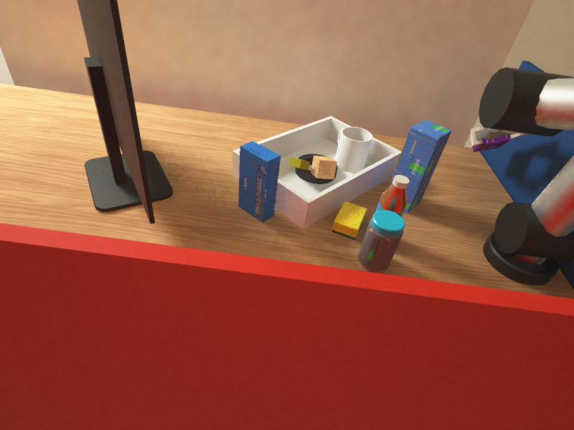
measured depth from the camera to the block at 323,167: 881 mm.
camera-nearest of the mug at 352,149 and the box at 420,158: The box.
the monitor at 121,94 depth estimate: 528 mm.
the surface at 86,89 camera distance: 1313 mm.
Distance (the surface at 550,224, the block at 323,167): 476 mm.
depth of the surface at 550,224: 677 mm.
